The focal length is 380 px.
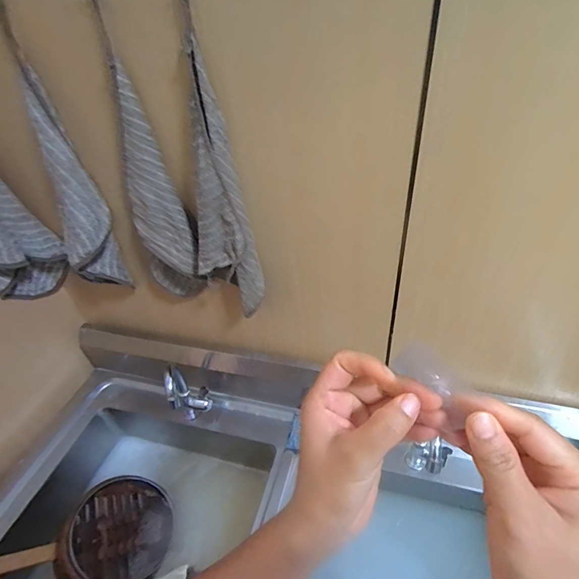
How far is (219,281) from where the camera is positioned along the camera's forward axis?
61.6cm

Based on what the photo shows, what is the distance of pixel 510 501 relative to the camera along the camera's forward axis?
0.182 meters

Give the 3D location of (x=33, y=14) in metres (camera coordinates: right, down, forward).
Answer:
(-0.318, -0.343, 0.506)

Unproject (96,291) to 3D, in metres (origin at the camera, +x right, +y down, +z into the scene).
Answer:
(-0.380, 0.005, 0.781)

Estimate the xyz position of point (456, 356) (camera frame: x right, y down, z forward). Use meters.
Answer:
(0.281, 0.113, 0.614)

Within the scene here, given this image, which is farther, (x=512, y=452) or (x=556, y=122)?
(x=556, y=122)

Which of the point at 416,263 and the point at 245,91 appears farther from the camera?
the point at 416,263

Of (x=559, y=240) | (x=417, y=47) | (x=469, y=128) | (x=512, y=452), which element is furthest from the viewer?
(x=559, y=240)

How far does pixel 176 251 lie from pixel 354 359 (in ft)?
1.342

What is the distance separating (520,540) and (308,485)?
11.5 centimetres

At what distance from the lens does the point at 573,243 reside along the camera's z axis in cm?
45.5

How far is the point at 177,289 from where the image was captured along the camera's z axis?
2.221 ft

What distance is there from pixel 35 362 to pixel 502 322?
0.867 meters

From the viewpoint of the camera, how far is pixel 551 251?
1.541 ft

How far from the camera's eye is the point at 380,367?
0.228 meters

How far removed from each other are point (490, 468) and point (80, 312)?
32.74 inches

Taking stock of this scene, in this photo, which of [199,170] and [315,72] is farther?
[199,170]

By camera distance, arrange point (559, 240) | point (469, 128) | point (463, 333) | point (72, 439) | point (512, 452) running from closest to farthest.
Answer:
1. point (512, 452)
2. point (469, 128)
3. point (559, 240)
4. point (463, 333)
5. point (72, 439)

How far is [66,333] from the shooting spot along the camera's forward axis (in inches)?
32.74

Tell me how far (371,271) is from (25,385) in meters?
0.709

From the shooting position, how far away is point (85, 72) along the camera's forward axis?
24.41 inches

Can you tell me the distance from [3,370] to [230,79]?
67.3 cm

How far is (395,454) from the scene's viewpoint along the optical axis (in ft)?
2.230
